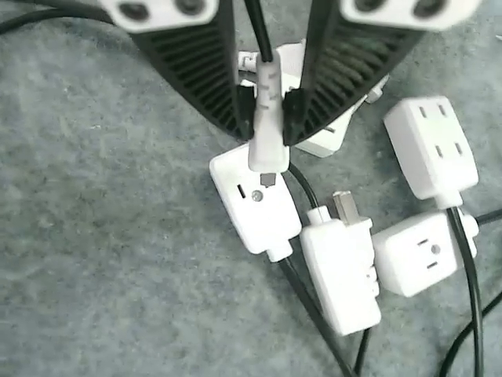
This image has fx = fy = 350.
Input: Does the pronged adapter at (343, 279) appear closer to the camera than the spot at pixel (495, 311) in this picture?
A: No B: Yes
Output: B
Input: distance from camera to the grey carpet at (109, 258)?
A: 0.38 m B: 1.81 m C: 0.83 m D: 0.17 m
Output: D
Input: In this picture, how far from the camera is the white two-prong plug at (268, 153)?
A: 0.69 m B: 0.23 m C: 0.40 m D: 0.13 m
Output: D
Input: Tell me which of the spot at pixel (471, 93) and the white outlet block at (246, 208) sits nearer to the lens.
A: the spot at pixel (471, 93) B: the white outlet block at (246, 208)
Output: B
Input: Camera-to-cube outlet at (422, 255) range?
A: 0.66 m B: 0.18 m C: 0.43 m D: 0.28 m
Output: B
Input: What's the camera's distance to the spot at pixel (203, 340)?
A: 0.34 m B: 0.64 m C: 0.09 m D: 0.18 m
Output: D
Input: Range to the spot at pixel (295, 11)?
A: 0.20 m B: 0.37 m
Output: A
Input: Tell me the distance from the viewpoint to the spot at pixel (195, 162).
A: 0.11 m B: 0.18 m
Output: B
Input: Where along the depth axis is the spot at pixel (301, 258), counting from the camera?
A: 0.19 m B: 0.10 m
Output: A
